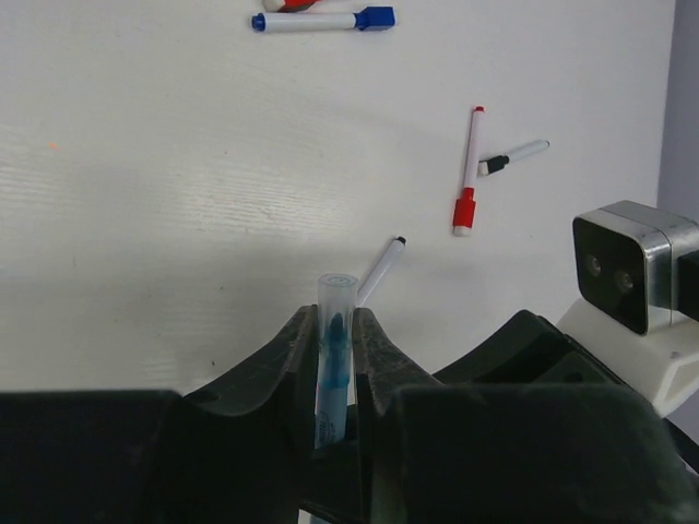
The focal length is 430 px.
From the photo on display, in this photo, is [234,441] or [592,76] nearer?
[234,441]

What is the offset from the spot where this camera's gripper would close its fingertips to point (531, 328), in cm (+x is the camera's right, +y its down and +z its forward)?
(8.0, 0.9, 2.7)

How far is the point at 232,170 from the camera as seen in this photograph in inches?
9.88

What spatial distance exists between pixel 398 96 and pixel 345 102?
48mm

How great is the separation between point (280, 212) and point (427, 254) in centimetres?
13.3

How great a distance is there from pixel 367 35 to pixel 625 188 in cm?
41.5

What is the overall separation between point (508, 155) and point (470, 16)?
0.398 ft

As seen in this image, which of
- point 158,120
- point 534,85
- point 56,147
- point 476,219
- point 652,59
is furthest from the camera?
point 652,59

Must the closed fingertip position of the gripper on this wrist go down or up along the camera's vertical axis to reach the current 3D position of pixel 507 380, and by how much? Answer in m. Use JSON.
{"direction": "down", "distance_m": 0.028}

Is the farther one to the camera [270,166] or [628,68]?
[628,68]

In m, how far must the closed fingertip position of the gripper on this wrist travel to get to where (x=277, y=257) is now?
0.131

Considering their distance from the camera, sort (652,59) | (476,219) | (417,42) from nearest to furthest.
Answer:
(417,42)
(476,219)
(652,59)

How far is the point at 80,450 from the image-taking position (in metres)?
0.031

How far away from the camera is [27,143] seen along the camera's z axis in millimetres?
195

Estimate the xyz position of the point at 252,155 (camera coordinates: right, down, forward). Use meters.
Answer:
(-0.060, -0.068, 0.257)

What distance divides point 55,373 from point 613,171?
22.83 inches

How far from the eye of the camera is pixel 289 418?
3.17 inches

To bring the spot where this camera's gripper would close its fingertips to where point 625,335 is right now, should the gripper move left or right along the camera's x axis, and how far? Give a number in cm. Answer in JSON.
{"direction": "right", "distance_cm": 10.8}

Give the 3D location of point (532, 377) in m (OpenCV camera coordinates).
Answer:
(0.071, 0.043, 0.168)

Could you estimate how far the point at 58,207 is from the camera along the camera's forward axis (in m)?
0.204

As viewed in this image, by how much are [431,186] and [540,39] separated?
208 millimetres

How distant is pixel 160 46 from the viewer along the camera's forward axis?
8.80 inches

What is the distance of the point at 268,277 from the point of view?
0.269m

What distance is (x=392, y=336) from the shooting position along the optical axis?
0.331 m

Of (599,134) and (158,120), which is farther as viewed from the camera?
(599,134)

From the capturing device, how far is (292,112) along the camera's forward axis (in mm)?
270

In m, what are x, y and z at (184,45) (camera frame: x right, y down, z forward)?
(-0.092, -0.121, 0.231)
